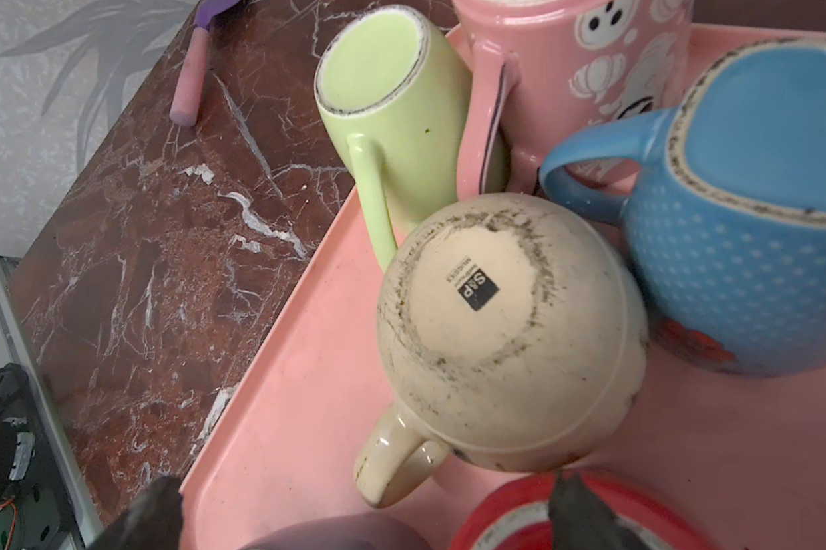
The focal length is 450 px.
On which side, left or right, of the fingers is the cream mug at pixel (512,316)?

right

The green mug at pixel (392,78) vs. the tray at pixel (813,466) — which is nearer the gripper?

the green mug

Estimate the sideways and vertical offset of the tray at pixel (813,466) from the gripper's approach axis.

right 16.3 centimeters; down 5.1 centimeters

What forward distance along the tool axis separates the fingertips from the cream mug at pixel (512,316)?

about 5.6 centimeters

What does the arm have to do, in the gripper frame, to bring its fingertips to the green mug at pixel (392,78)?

right 1.6 centimeters; up 5.9 centimeters; forward 13.7 centimeters

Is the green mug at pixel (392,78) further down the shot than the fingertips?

no

